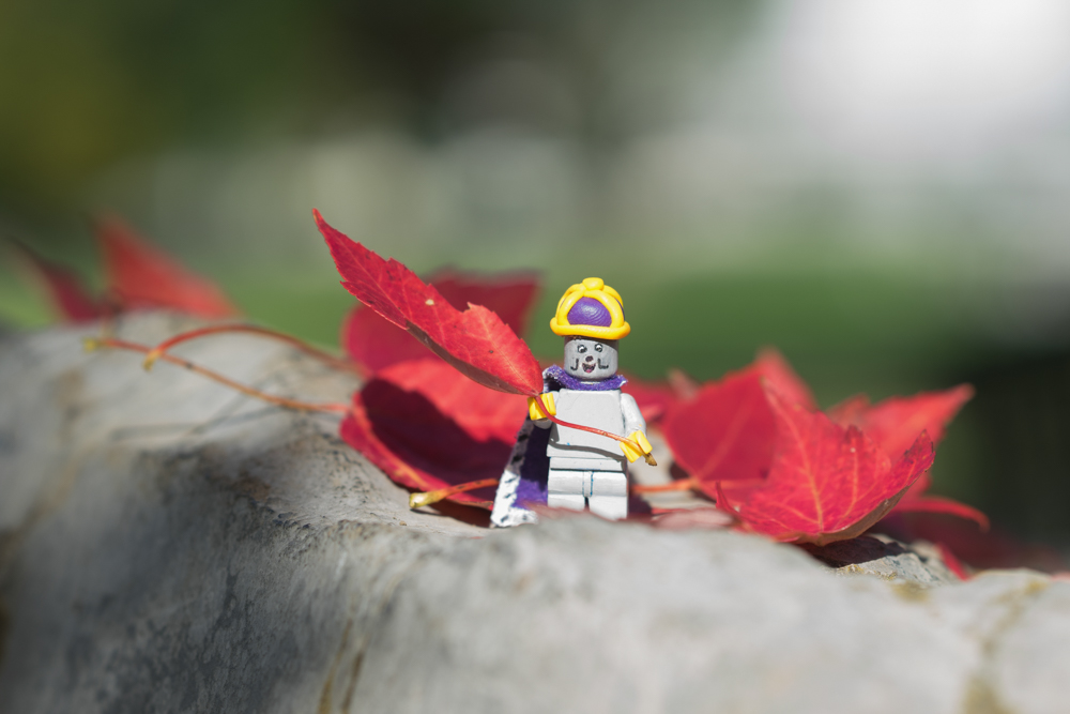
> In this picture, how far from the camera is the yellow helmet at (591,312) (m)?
0.143
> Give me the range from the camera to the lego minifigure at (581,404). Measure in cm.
14.4
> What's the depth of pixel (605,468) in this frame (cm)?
14.2
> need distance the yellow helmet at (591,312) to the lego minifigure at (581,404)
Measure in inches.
0.7
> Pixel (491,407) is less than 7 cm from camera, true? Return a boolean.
false
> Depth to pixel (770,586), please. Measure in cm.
10.3
